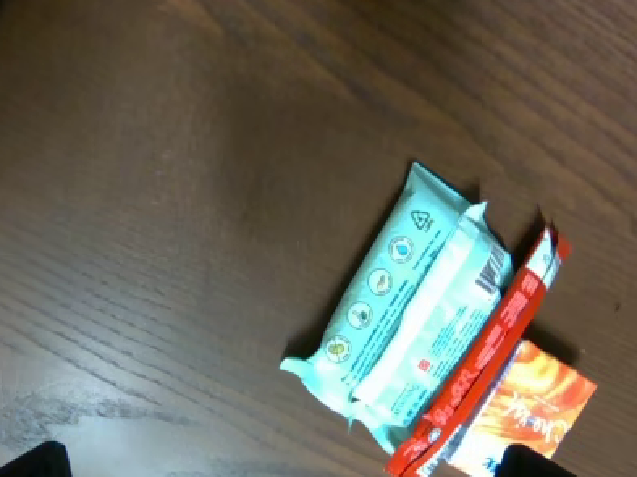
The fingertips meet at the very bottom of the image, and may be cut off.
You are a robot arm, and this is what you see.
Along where the gripper points, the separation between its tips and the teal packet seen at x=421, y=299 is 154 mm.
The lateral correction needed for the teal packet seen at x=421, y=299 is to the right.
